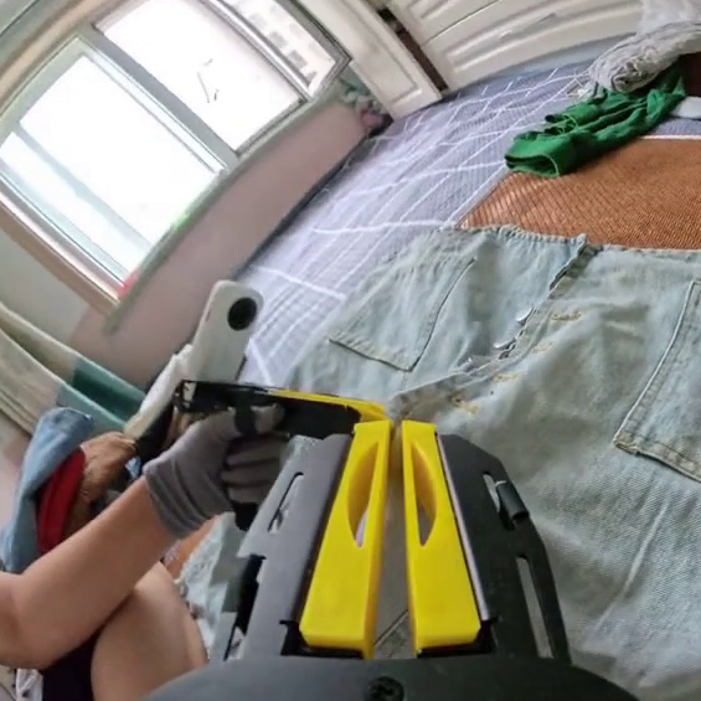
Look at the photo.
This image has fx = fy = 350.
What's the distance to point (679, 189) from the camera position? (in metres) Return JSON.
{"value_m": 0.330}
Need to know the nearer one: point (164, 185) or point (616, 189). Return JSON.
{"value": "point (616, 189)"}
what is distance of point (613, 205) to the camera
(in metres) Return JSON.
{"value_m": 0.400}
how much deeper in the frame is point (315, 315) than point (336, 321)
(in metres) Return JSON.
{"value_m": 0.219}
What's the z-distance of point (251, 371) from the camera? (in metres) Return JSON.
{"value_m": 0.924}
